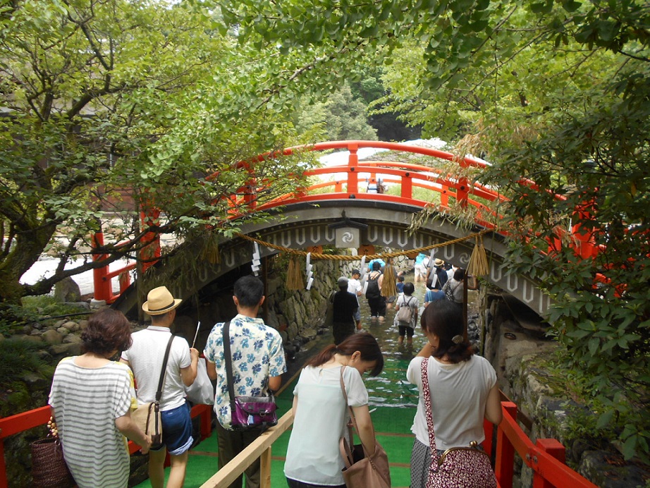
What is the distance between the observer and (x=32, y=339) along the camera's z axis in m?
6.67

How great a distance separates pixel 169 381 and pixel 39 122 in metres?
3.88

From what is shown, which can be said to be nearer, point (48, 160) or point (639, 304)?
point (639, 304)

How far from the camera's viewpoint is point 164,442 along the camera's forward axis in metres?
3.95

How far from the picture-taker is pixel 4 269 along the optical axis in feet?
21.1

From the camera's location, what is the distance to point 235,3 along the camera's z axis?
16.4 ft

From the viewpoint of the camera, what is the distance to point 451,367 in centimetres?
297

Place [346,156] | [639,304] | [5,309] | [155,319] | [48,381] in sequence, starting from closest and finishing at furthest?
1. [639,304]
2. [155,319]
3. [48,381]
4. [5,309]
5. [346,156]

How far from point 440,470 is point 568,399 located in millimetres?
2789

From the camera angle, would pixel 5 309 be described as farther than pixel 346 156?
No

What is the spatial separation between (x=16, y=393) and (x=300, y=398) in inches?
146

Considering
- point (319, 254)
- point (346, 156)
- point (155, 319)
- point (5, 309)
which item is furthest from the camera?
point (346, 156)

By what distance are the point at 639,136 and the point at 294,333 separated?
10.7 metres

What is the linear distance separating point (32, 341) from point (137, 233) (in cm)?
182

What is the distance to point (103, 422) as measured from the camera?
10.3ft

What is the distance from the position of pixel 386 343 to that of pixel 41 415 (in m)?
9.69

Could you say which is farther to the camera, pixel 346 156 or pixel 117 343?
pixel 346 156

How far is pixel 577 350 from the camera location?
3195 millimetres

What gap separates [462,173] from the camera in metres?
7.18

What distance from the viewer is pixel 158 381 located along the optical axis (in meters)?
3.71

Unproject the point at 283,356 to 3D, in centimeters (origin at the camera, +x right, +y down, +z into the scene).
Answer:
(-29, 77, 371)

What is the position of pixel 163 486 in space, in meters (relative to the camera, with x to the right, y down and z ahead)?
(-1.26, 1.89, 4.25)

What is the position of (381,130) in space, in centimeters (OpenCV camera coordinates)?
(339, -681, 3253)
